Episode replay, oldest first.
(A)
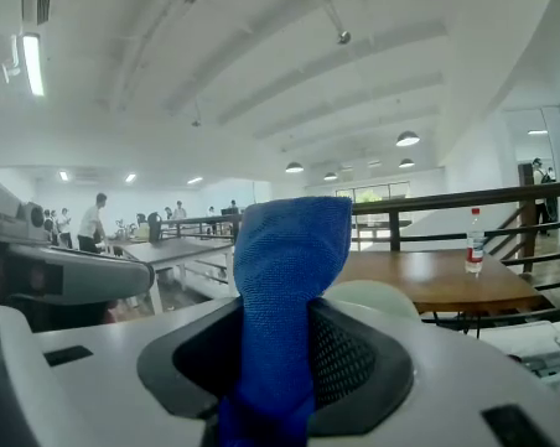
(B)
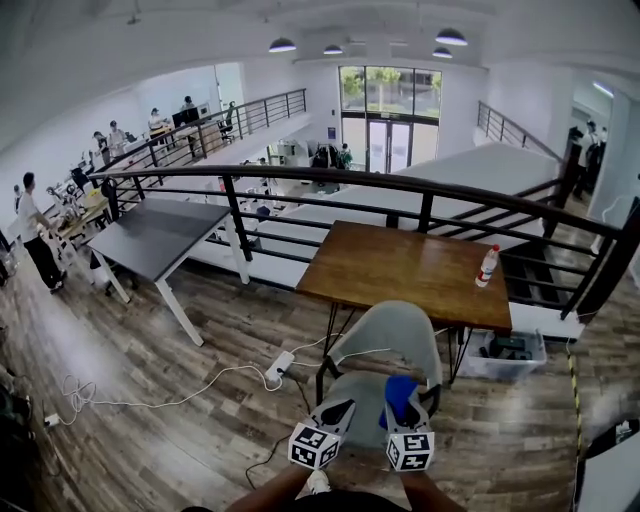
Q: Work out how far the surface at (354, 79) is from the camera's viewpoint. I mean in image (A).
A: 3.04 meters or so.
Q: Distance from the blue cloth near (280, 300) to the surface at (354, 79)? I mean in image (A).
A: The distance is about 4.43 meters.
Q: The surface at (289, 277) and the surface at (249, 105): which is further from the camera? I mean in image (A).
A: The surface at (249, 105) is the farther one.
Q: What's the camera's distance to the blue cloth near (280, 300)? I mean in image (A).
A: The blue cloth near (280, 300) sits about 0.09 meters away.
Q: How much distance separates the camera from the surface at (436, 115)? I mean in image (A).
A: It's 3.61 meters away.
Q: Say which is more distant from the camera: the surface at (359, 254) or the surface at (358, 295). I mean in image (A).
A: The farther one is the surface at (359, 254).
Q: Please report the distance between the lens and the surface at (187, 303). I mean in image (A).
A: Estimated at 1.99 meters.
